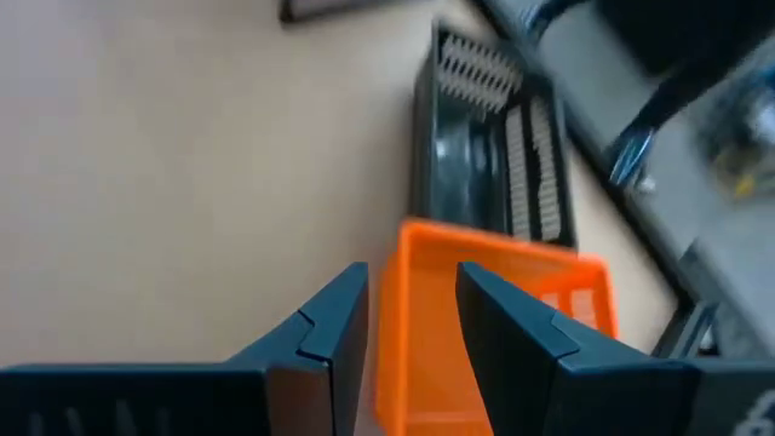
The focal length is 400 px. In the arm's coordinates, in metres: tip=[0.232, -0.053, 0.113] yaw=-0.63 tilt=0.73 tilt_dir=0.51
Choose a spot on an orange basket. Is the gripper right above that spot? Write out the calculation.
Orange basket: pixel (429, 400)
Going straight down, the gripper lands at: (327, 314)
Error right in the image ≈ 0.065 m
Error up in the image ≈ -0.049 m
Image right, in the arm's axes = (cos(yaw), sin(yaw)) = (cos(-0.63), sin(-0.63)) = (0.808, -0.589)
Image up, in the arm's axes = (-sin(yaw), cos(yaw)) = (0.589, 0.808)
Move = error right × image right + error up × image up = 0.065 × (0.808, -0.589) + (-0.049) × (0.589, 0.808) = (0.024, -0.078) m
Goal = tip + move = (0.232, -0.053) + (0.024, -0.078) = (0.256, -0.131) m
Distance to move = √(0.024² + (-0.078)²) = 0.082 m
Lined up (within 0.02 m)? 0.082 ≥ 0.02, so no
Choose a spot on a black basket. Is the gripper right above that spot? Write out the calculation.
Black basket: pixel (488, 162)
Going straight down, the gripper lands at: (327, 314)
Error right in the image ≈ 0.122 m
Error up in the image ≈ 0.118 m
Image right, in the arm's axes = (cos(yaw), sin(yaw)) = (cos(-0.63), sin(-0.63)) = (0.808, -0.589)
Image up, in the arm's axes = (-sin(yaw), cos(yaw)) = (0.589, 0.808)
Move = error right × image right + error up × image up = 0.122 × (0.808, -0.589) + 0.118 × (0.589, 0.808) = (0.168, 0.023) m
Goal = tip + move = (0.232, -0.053) + (0.168, 0.023) = (0.400, -0.030) m
Distance to move = √(0.168² + 0.023²) = 0.170 m
Lined up (within 0.02 m)? 0.170 ≥ 0.02, so no
